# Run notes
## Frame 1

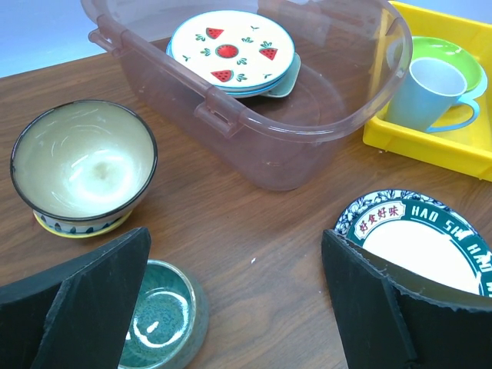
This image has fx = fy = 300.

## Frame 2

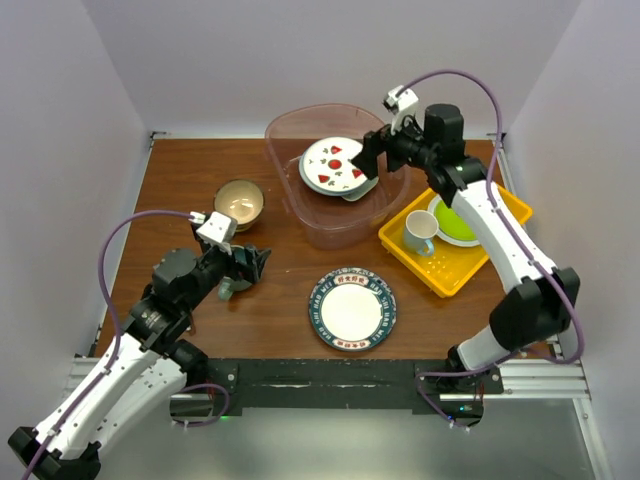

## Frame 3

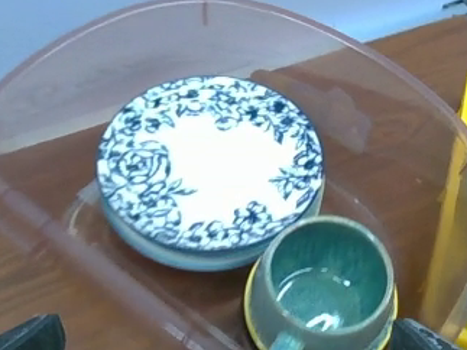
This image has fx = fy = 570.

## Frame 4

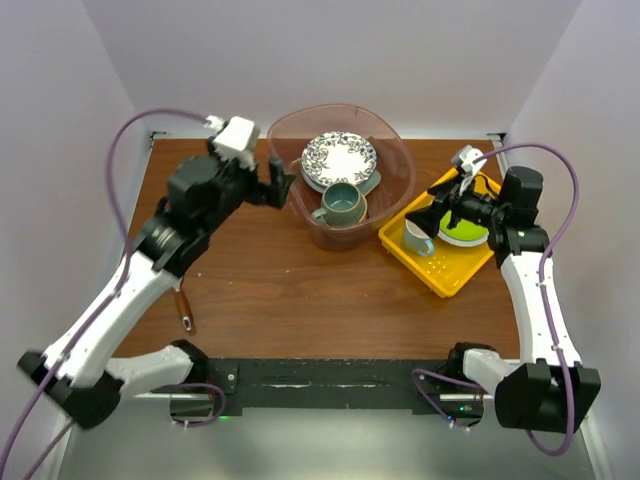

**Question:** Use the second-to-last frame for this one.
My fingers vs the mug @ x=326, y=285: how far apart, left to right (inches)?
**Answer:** right: 2.6

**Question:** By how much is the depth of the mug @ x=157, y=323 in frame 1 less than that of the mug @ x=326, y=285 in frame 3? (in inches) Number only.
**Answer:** 5.1

